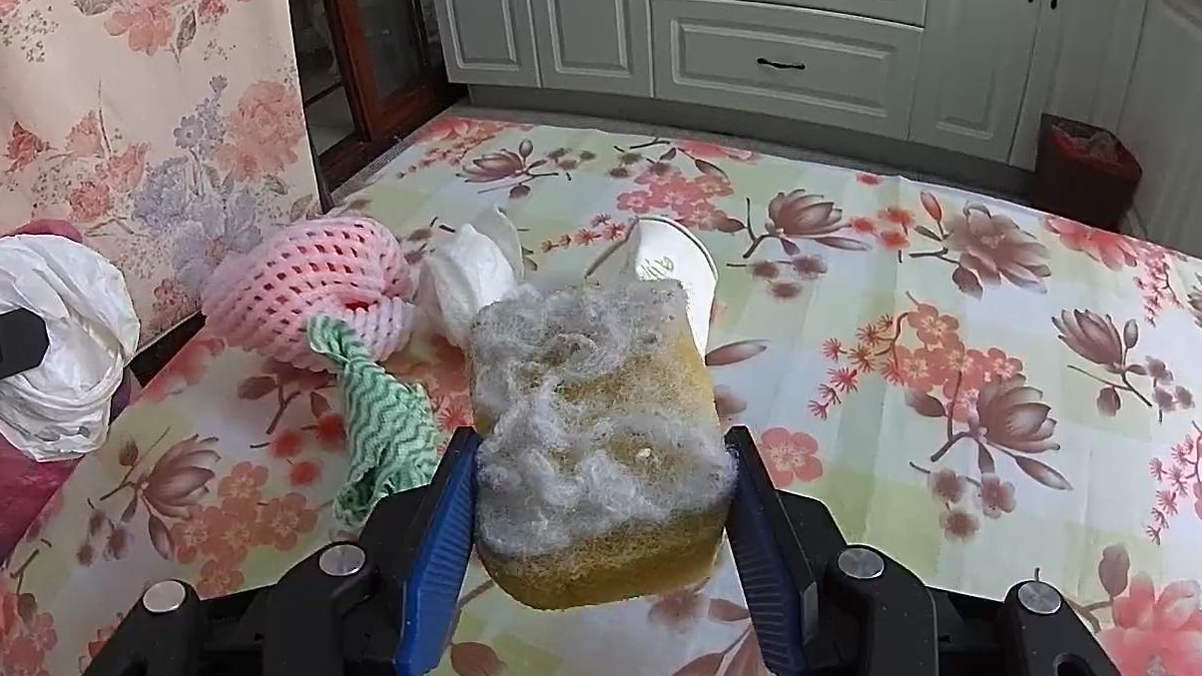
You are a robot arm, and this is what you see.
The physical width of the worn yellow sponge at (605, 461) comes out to 4 cm.
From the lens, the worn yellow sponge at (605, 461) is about 11 cm away.
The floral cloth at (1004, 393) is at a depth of 24 cm.
